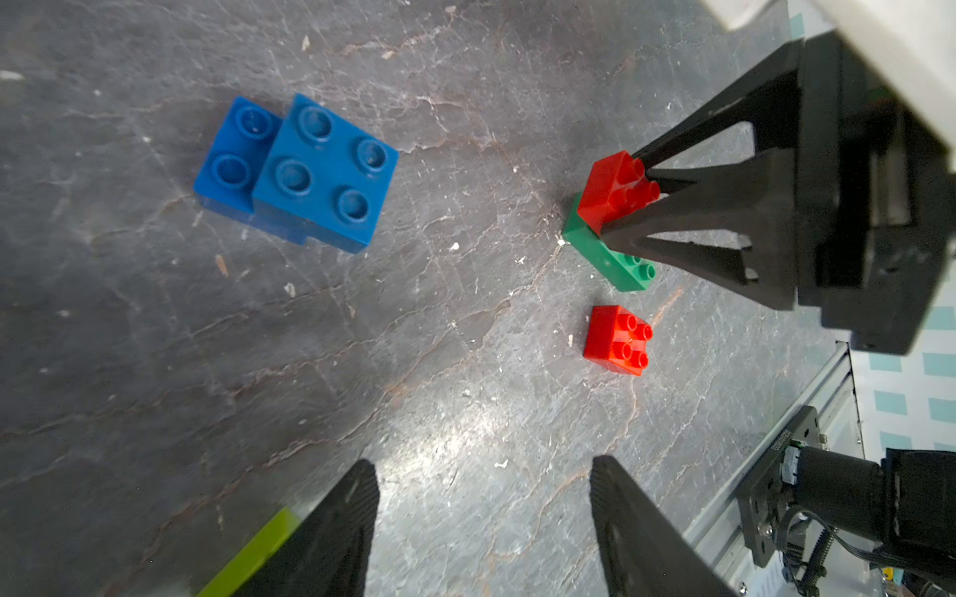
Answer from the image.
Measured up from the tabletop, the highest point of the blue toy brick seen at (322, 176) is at 4.3 centimetres.
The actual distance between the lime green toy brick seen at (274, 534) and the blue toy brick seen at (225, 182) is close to 10.9 centimetres.
